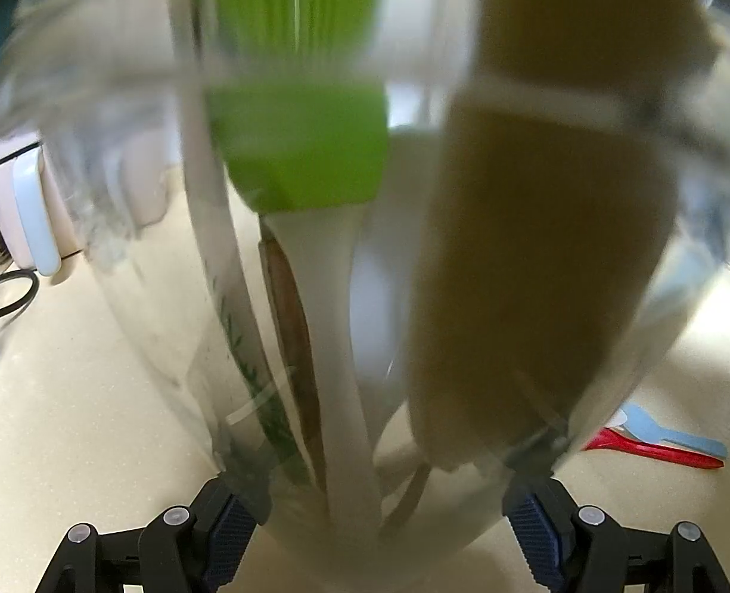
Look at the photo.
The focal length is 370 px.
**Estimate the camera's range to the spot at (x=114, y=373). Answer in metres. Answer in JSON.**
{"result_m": 0.181}

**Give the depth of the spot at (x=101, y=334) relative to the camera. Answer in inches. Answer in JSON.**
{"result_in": 8.2}

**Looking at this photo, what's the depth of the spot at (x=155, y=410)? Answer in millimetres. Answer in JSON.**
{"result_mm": 165}

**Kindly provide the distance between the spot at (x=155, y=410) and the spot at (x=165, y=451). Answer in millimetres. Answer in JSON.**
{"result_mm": 28}

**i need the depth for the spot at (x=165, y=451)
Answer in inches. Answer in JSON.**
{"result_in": 5.7}

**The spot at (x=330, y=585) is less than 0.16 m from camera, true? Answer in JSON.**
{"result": true}

